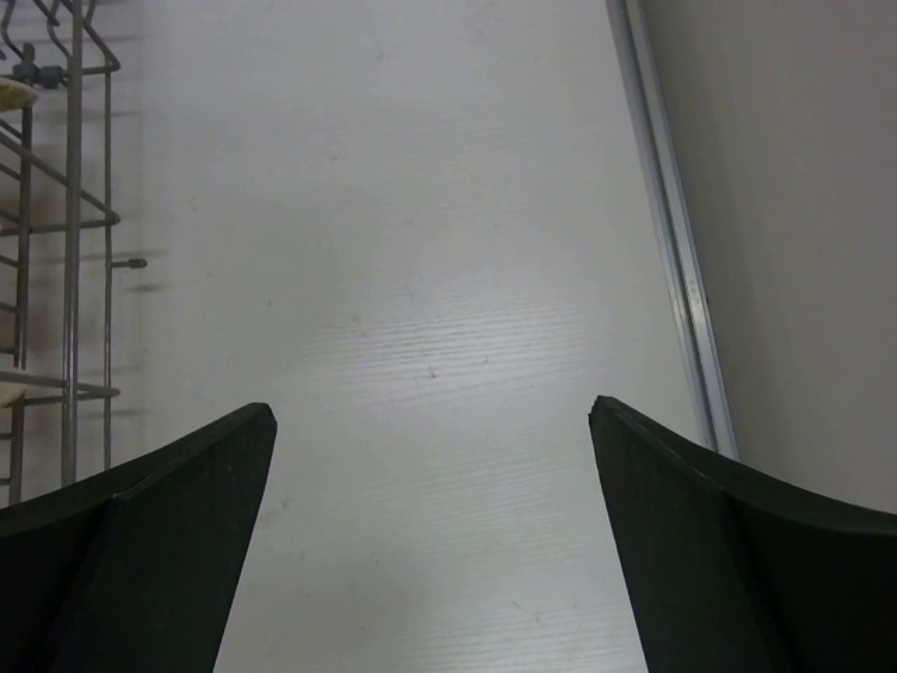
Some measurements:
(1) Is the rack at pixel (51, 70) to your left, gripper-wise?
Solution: yep
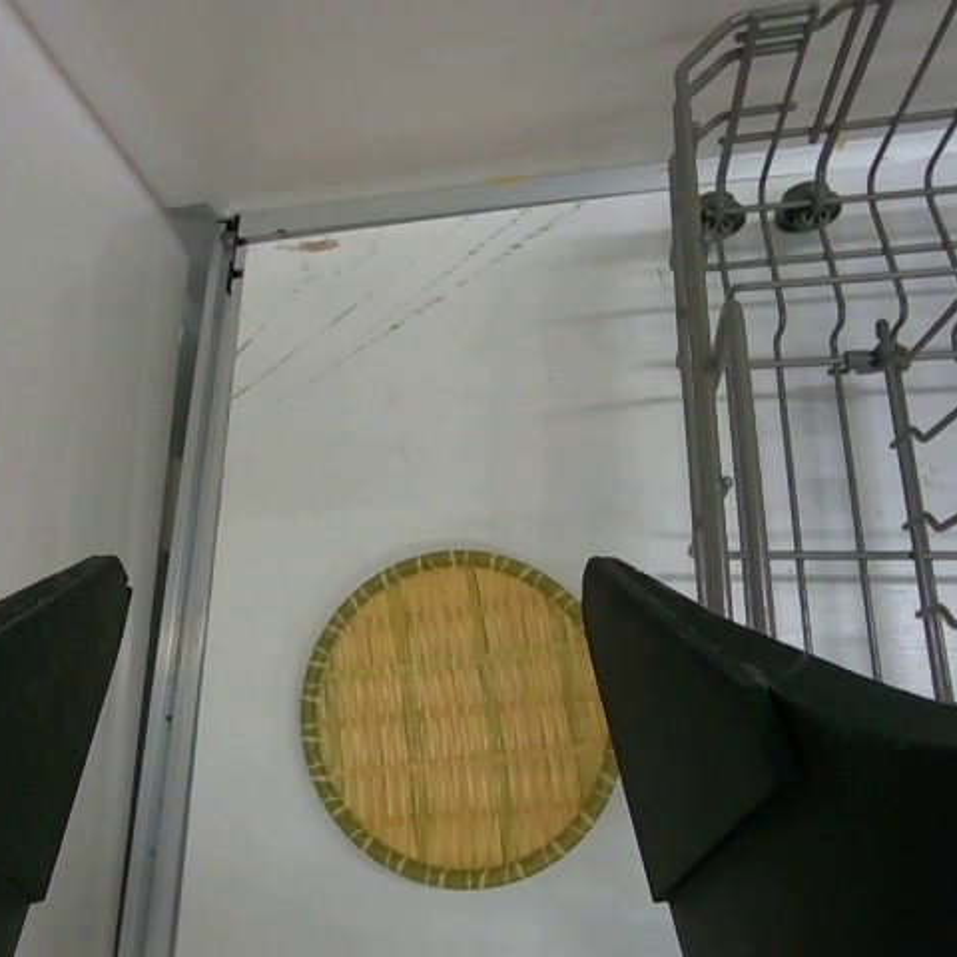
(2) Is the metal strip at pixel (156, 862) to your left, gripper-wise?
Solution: yep
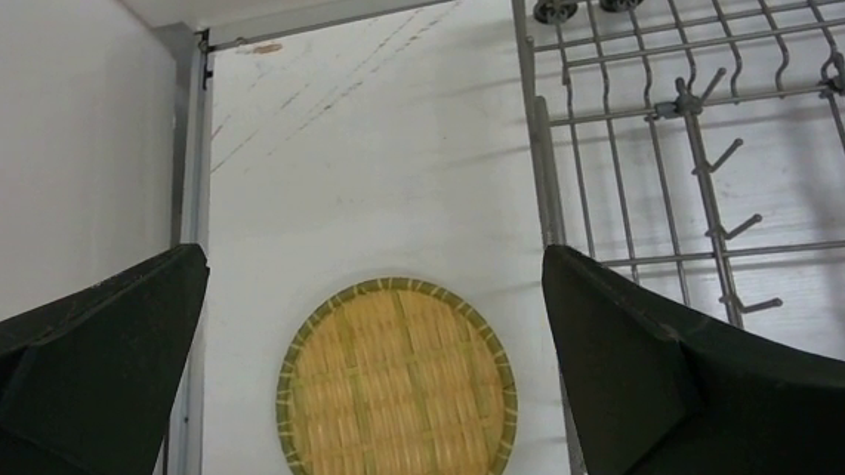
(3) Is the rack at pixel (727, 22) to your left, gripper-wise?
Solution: nope
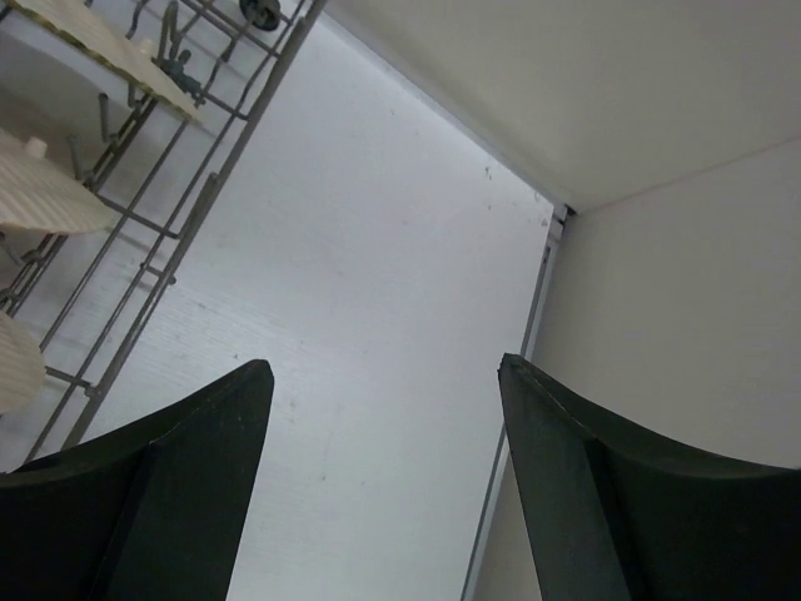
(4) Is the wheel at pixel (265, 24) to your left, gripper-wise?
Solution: yep
